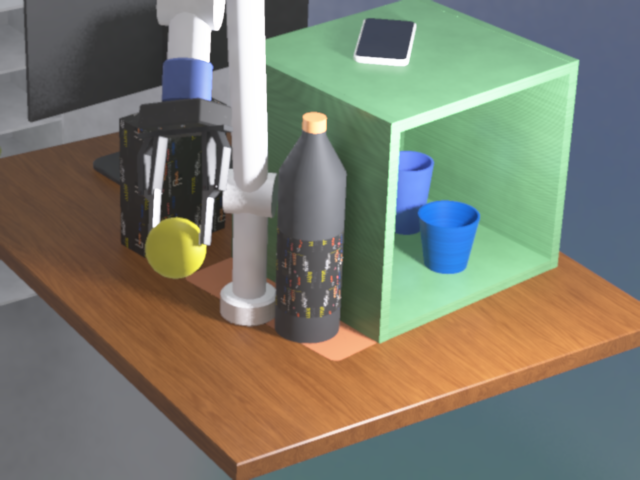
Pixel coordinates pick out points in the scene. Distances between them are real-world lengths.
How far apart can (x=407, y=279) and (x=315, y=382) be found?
28.8cm

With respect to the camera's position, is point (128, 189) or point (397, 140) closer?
point (397, 140)

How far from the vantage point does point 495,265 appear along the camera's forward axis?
2751 mm

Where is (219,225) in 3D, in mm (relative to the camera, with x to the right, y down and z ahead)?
(-149, -22, 2849)

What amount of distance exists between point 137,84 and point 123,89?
0.026 meters

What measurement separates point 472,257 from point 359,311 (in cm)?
25.8

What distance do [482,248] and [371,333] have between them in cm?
29.6

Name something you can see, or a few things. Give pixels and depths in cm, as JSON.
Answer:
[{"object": "cup", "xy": [411, 190], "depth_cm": 278.5}]

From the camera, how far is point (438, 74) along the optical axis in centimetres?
257.8

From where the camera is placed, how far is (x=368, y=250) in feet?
8.317

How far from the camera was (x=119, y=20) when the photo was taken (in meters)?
2.853

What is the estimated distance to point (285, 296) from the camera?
254.8 centimetres

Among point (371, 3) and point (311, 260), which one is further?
point (371, 3)

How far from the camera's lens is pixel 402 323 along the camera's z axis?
2.593m

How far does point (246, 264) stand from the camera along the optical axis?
2574 millimetres

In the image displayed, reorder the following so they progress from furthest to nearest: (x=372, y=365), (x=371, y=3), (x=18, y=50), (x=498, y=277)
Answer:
1. (x=371, y=3)
2. (x=18, y=50)
3. (x=498, y=277)
4. (x=372, y=365)

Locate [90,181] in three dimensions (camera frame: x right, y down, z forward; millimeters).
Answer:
(-357, -91, 2986)

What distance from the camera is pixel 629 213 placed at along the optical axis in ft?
15.963
